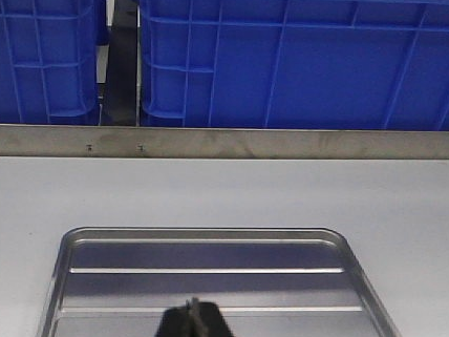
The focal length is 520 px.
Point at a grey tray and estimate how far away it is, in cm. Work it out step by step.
Pixel: (294, 294)
Edges: (47, 297), (377, 297)
Span in the image = 377 - 47 = 330 px
Actual span ≈ 23.7 cm
Distance = focal length * actual span / span in the image = 520 * 23.7 / 330 = 37.3 cm
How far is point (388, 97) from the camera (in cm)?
57.0
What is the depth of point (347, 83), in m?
0.56
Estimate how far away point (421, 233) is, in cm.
47.0
